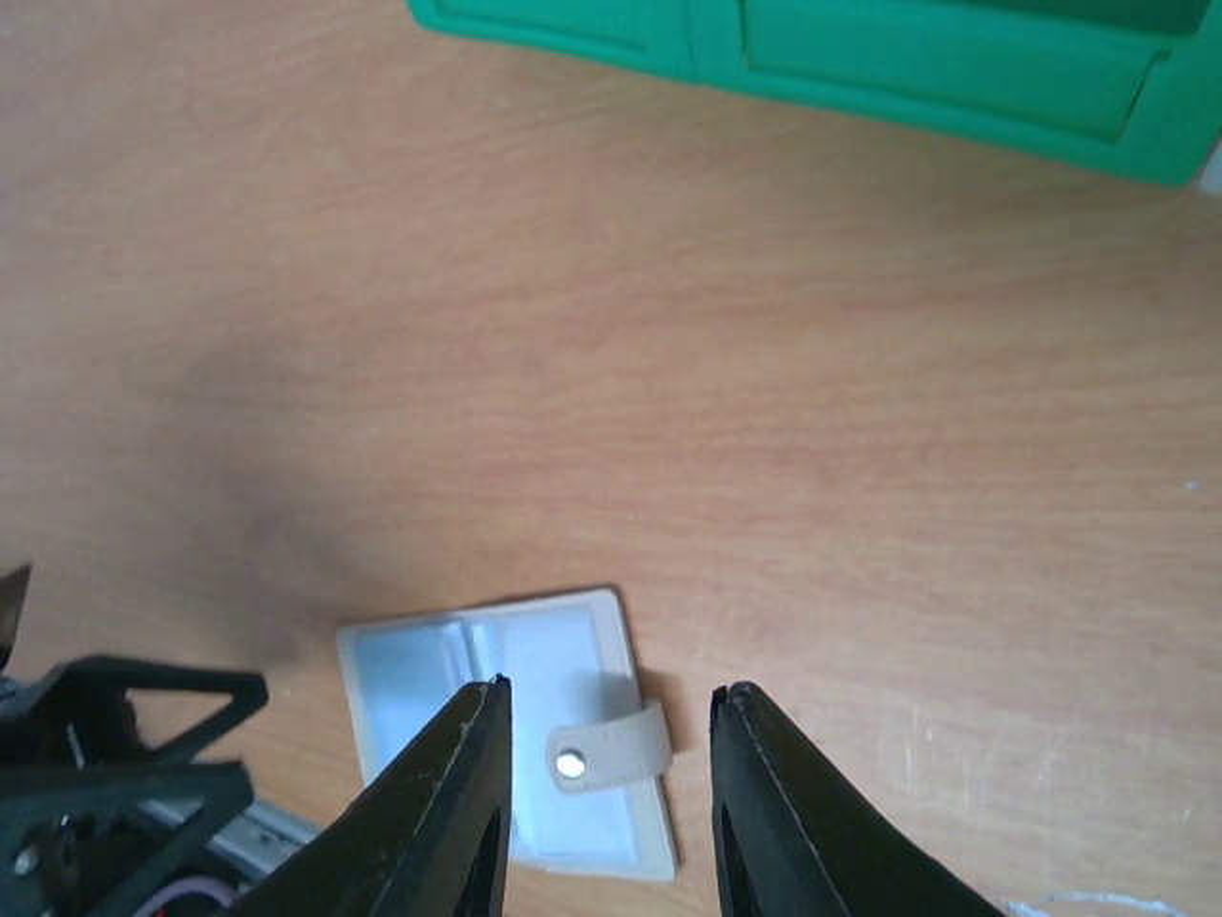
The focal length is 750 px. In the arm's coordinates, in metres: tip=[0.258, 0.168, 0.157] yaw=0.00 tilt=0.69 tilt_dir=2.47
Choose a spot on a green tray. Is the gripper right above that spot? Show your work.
Green tray: pixel (1100, 85)
Going straight down, the gripper lands at: (885, 552)
Offset right in the picture ≈ 0.051 m
Offset up in the picture ≈ 0.107 m
Picture right, in the arm's axes = (cos(yaw), sin(yaw)) = (cos(0.00), sin(0.00)) = (1.000, 0.000)
Picture up, in the arm's axes = (-sin(yaw), cos(yaw)) = (0.000, 1.000)
Move = offset right · picture right + offset up · picture up = 0.051 · (1.000, 0.000) + 0.107 · (0.000, 1.000) = (0.051, 0.107) m
Target = tip + move = (0.258, 0.168) + (0.051, 0.107) = (0.309, 0.275) m
Distance to move = √(0.051² + 0.107²) = 0.119 m
Lined up (within 0.02 m)? 0.119 ≥ 0.02, so no
